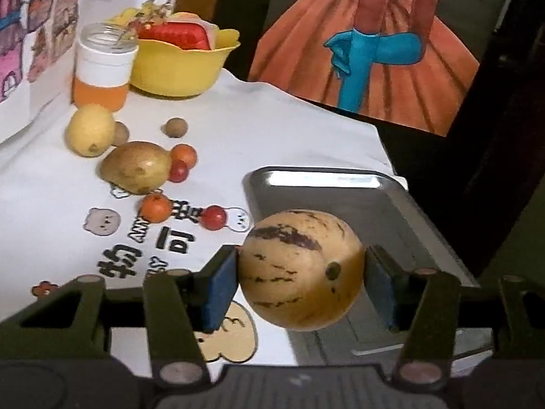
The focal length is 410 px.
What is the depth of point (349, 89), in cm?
105.9
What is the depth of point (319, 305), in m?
0.14
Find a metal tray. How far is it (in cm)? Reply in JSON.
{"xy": [372, 202], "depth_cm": 51.0}
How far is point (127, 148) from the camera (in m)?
0.38
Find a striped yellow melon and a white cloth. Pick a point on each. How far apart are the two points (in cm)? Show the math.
Striped yellow melon: at (301, 261), depth ~ 13.6 cm
White cloth: at (20, 234), depth ~ 28.5 cm
Gap across the image ~ 24.2 cm
Depth gap = 28.5 - 13.6 = 14.9 cm
Straight-line distance = sqrt(gap across the image**2 + depth gap**2) = sqrt(24.2**2 + 14.9**2) = 28.4 cm
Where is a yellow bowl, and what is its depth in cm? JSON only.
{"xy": [164, 70], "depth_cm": 55.8}
